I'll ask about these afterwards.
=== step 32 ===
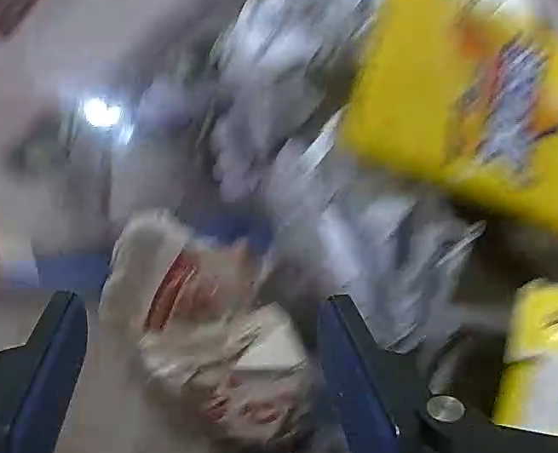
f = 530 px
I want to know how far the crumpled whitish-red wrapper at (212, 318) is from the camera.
Looks like 21.4 centimetres.
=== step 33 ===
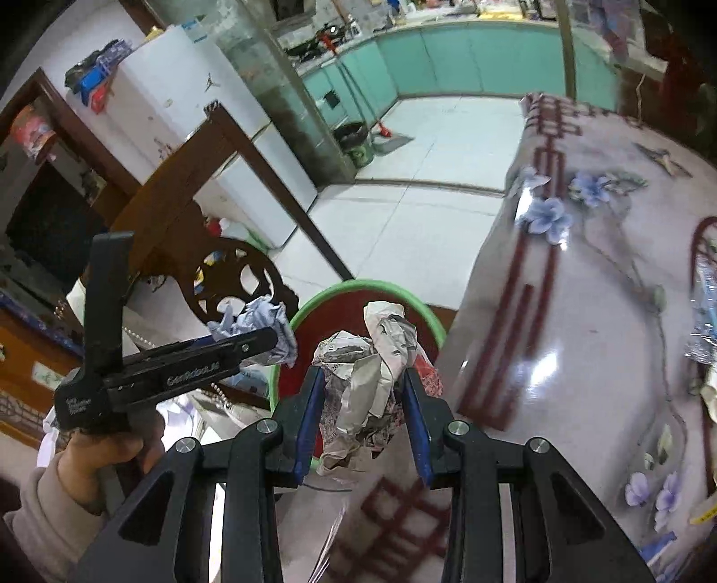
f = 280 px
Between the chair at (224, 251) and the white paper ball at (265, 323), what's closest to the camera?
Looks like the white paper ball.
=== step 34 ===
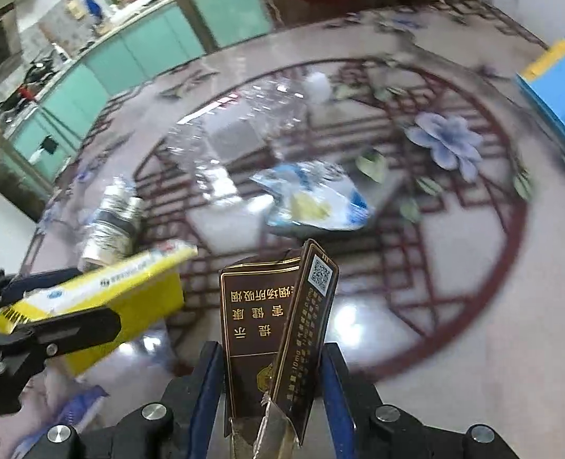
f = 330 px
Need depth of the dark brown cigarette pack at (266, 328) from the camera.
It's 12.0 centimetres away.
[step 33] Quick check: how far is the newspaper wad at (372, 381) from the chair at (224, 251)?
39.2 centimetres
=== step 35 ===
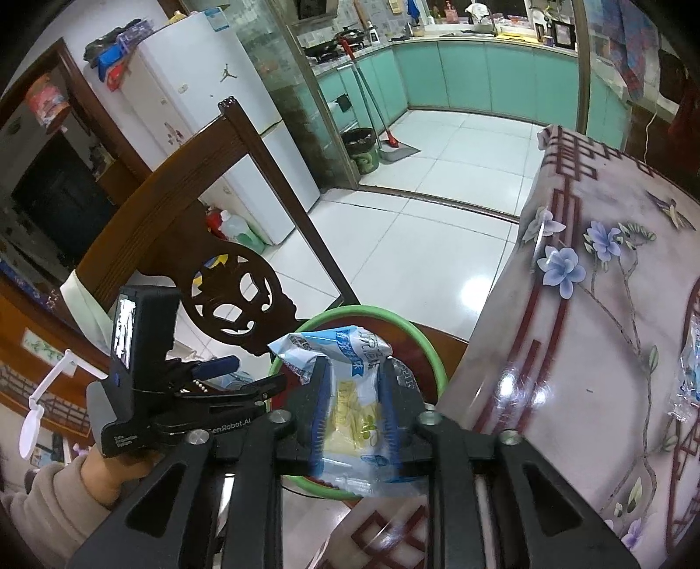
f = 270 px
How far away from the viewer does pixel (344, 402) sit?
11.4 centimetres, roughly.
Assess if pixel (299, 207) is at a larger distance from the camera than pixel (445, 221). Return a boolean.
False
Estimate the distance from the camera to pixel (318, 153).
About 154.0 centimetres.
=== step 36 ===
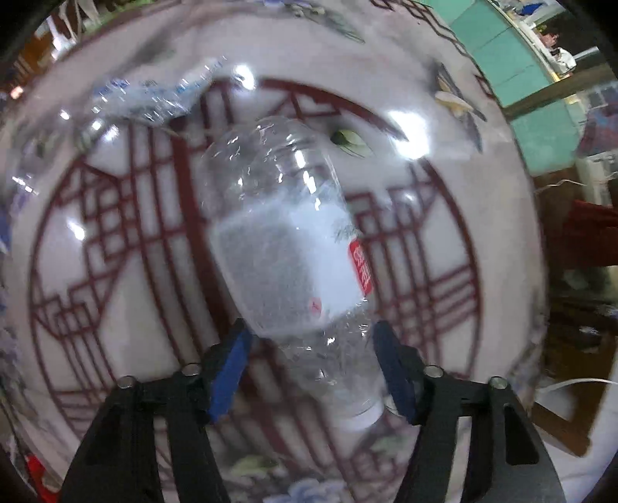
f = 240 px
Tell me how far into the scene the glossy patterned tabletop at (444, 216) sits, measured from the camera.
19.2 centimetres.
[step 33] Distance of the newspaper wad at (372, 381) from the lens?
It's about 11.3 centimetres away.
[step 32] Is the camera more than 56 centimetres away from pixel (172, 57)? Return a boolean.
False
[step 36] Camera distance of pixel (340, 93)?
Somewhere near 17.2 centimetres.
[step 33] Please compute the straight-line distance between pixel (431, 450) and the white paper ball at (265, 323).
Looks like 18.3 centimetres.
